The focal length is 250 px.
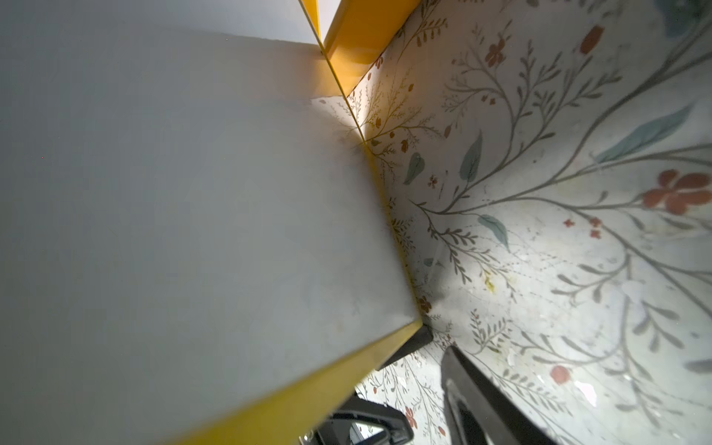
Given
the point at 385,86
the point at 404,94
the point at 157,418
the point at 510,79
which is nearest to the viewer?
the point at 157,418

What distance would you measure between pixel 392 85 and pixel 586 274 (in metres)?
0.208

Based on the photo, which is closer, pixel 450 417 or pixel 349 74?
pixel 450 417

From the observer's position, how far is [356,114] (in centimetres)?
32.2

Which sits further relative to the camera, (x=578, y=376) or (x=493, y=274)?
(x=493, y=274)

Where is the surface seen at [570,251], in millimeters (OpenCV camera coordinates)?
(111, 15, 122)

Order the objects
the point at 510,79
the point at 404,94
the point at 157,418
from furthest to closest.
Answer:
the point at 404,94 → the point at 510,79 → the point at 157,418

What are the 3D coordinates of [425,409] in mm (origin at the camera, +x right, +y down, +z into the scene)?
(75, 166, 232)

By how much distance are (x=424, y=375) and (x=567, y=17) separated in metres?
0.252

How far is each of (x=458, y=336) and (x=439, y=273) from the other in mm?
45

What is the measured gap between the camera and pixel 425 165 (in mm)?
212

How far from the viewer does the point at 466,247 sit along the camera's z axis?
0.178 metres

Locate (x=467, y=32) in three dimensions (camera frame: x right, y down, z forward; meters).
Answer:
(0.082, -0.116, 0.166)

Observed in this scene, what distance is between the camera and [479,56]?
16.0 centimetres

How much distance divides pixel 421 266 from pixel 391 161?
0.339 ft

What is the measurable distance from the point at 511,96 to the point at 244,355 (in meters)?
0.183

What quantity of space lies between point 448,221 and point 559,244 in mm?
73

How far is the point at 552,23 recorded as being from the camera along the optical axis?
0.123m

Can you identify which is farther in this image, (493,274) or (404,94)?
(404,94)

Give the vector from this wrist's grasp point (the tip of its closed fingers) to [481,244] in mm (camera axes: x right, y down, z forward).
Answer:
(91, -35, 72)

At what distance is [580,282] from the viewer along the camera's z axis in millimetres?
119

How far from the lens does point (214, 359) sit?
87 millimetres

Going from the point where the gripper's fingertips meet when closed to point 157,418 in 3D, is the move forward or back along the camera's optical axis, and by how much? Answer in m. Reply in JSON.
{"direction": "back", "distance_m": 0.022}

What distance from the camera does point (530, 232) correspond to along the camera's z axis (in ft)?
0.453

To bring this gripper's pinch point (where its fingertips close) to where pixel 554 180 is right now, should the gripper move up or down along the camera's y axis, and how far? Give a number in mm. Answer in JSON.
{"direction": "up", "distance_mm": 68}

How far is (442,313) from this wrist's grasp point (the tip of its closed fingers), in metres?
0.137

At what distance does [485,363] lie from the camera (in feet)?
0.555
